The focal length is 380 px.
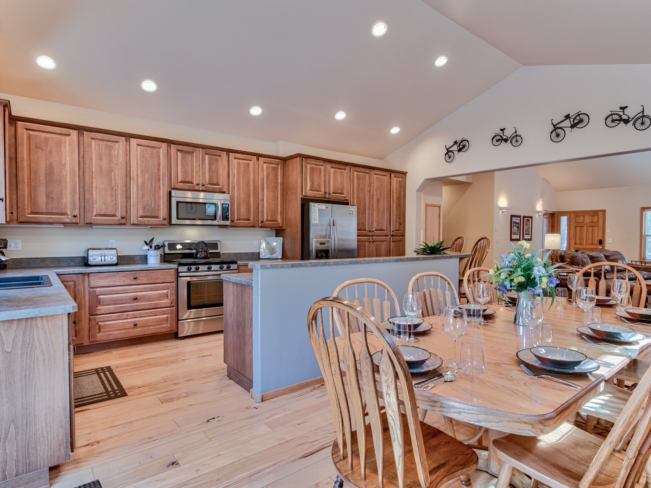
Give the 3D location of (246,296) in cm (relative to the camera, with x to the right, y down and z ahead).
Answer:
(-56, 38, 271)

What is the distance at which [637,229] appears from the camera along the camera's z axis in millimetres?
9597

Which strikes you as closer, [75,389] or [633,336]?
[633,336]

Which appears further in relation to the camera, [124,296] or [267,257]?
[267,257]

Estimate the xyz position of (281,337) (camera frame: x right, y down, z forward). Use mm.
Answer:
(-307, 666, 2682)

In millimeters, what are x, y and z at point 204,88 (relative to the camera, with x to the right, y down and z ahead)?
(-1300, -1682, 4096)

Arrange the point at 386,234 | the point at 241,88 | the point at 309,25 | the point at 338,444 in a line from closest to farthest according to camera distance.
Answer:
the point at 338,444 < the point at 309,25 < the point at 241,88 < the point at 386,234

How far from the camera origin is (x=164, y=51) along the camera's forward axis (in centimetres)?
352

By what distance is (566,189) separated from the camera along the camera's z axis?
10.8 metres

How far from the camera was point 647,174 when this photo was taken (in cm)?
895

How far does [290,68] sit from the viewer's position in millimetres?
4028

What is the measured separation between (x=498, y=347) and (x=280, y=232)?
4072mm

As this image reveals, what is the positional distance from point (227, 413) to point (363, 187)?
404 centimetres

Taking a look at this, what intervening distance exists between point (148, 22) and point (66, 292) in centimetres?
240

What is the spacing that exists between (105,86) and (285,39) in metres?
1.86

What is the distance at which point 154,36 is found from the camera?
11.0 feet

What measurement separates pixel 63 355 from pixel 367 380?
4.95 feet

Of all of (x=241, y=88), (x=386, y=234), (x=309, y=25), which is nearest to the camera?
(x=309, y=25)

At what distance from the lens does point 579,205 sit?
10.7 metres

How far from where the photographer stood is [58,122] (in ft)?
11.9

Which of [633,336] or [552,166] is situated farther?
[552,166]

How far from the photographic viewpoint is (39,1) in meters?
2.85

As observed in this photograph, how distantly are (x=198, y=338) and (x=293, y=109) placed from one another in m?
2.98
